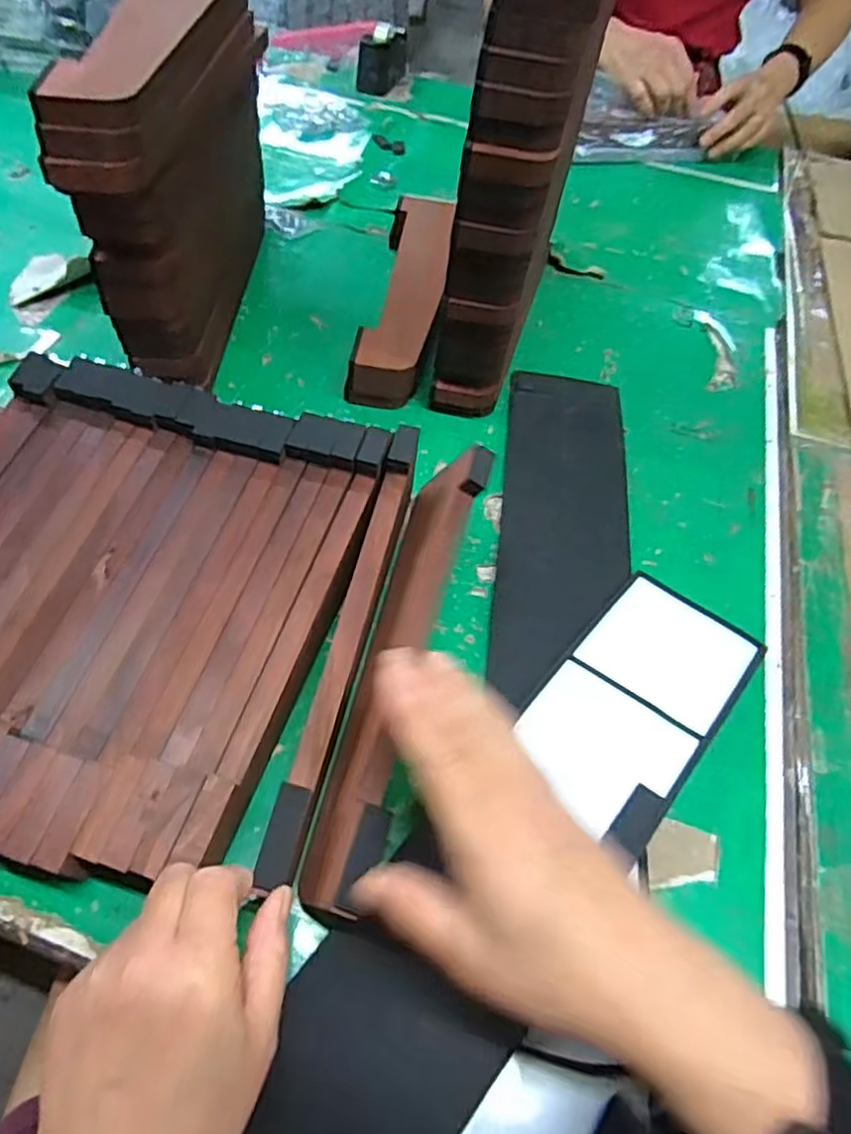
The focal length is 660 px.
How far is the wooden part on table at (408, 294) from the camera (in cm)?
65.0
